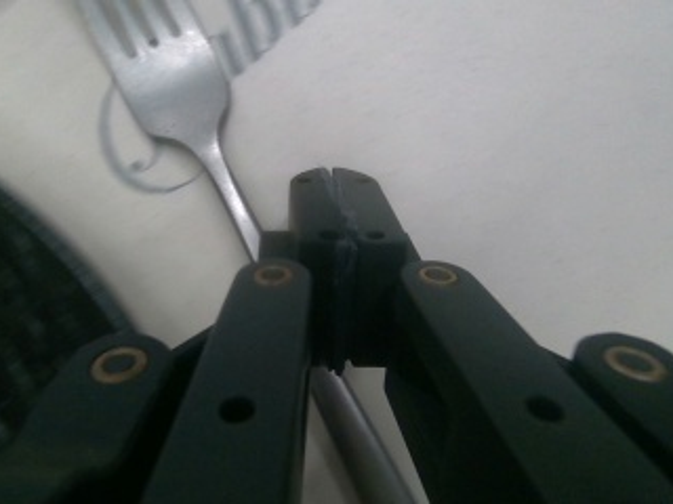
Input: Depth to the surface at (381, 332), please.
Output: In this image, the depth of the surface at (381, 332) is roughly 0.088 m.
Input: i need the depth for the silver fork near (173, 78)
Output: Along the camera's viewing axis, the silver fork near (173, 78) is 0.106 m out.
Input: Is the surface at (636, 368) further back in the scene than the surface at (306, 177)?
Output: No.
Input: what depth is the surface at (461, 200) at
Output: The camera is separated from the surface at (461, 200) by 0.114 m.
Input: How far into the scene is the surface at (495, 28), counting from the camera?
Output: The surface at (495, 28) lies at roughly 0.116 m from the camera.
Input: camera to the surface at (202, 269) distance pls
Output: The surface at (202, 269) lies at roughly 0.106 m from the camera.
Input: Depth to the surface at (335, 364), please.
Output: The camera is separated from the surface at (335, 364) by 0.089 m.
